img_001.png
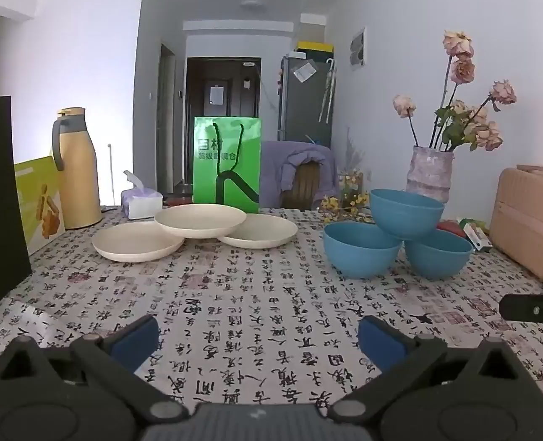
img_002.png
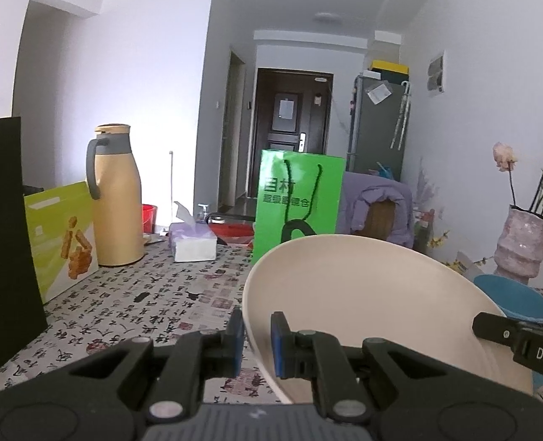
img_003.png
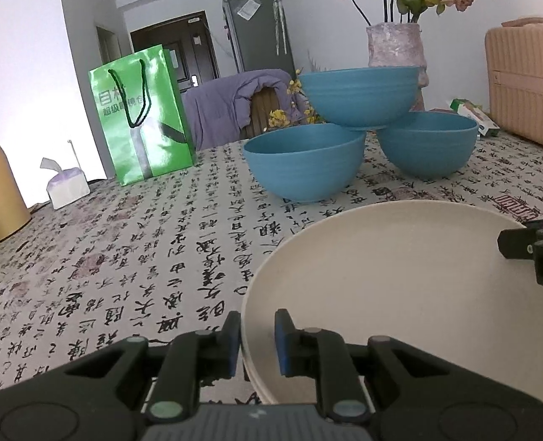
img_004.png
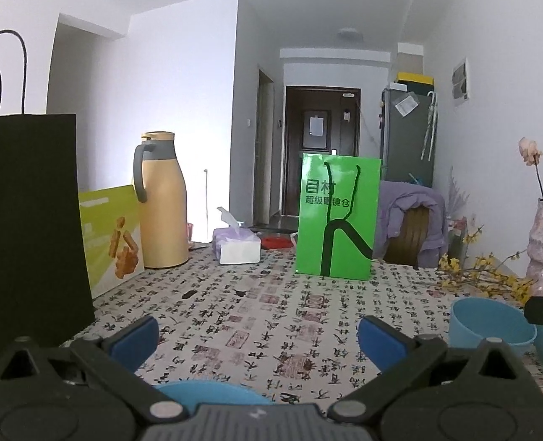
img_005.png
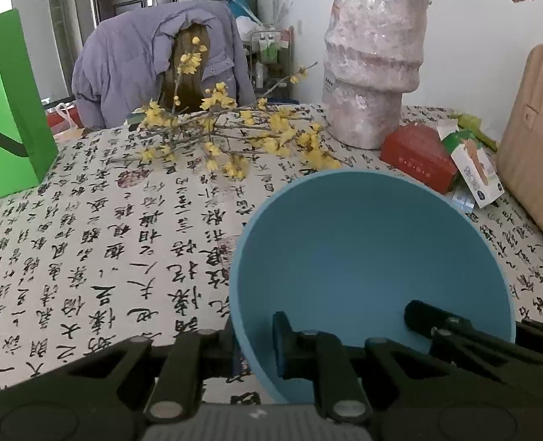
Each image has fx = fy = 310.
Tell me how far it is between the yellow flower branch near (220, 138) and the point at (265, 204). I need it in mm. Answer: 333
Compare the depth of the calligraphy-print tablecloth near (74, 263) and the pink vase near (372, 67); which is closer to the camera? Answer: calligraphy-print tablecloth
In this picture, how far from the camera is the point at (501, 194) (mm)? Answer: 363
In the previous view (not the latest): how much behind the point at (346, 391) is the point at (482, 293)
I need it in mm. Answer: 276
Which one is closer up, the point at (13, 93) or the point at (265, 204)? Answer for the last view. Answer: point at (265, 204)
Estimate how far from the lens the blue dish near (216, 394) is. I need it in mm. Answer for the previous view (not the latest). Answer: 254
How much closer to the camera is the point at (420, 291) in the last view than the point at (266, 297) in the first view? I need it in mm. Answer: 300
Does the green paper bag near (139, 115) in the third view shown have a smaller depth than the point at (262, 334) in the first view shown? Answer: no
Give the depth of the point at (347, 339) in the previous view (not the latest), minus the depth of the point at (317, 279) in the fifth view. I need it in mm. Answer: 270
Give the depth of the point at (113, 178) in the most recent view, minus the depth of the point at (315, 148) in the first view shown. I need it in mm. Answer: -1184
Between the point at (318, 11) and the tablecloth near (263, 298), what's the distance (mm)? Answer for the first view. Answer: 4358
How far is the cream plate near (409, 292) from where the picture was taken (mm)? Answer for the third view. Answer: 206
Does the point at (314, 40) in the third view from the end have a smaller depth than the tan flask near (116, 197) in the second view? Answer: no
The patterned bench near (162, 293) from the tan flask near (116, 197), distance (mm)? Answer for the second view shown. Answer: 246
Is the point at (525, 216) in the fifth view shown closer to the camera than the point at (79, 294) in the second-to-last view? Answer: yes
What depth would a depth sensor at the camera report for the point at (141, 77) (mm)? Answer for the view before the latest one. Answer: 3144
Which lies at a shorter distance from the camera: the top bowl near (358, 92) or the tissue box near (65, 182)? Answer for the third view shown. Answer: top bowl
